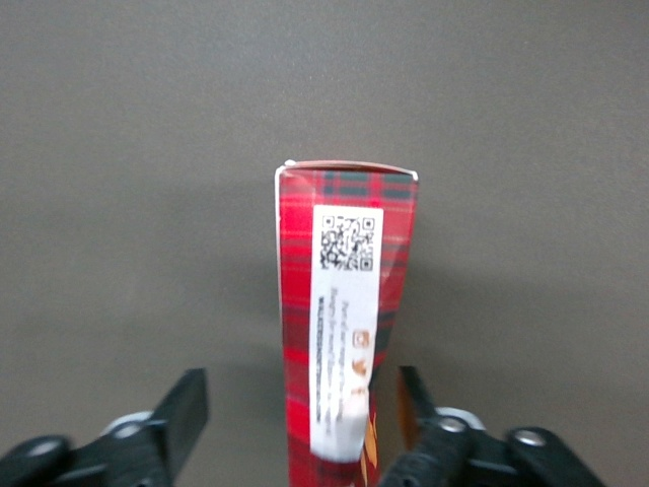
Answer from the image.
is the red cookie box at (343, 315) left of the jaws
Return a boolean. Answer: False
